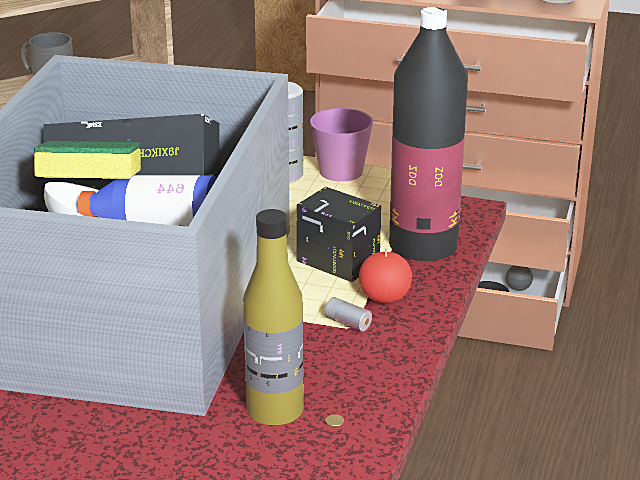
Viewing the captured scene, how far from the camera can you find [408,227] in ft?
5.522

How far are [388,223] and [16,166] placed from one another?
48.7cm

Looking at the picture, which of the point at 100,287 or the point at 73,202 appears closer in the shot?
the point at 100,287

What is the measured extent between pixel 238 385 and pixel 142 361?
122 millimetres

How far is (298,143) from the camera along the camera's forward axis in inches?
73.02

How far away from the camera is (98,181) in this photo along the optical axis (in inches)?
63.73

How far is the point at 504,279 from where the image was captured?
10.278 ft

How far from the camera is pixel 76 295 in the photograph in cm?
138.1

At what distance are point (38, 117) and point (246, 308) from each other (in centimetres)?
44.9

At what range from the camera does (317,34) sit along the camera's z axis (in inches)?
109.07

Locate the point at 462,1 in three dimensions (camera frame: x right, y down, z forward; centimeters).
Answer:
(29.3, -49.1, 280.3)

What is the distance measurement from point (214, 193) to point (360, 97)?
5.172 ft

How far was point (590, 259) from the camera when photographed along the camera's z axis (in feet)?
10.611

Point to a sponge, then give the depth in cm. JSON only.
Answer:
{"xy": [87, 159], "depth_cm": 150.8}

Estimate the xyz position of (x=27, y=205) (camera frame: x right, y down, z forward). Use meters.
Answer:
(-0.353, -0.042, 1.644)

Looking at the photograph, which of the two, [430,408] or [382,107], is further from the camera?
[382,107]

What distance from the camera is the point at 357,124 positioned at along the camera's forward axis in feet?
6.261

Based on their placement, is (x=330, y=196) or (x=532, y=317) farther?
(x=532, y=317)
